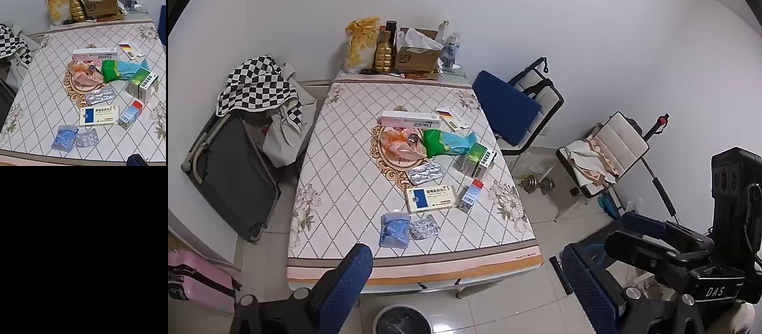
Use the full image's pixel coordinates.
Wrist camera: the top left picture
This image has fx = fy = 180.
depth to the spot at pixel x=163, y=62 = 71 centimeters.
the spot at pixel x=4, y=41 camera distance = 130 centimeters.
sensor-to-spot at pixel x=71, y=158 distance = 51 centimeters.
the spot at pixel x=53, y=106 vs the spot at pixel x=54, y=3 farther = The spot at pixel x=54, y=3.
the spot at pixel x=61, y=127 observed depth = 58 centimeters.
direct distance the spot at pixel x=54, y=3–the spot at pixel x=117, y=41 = 47 centimeters.
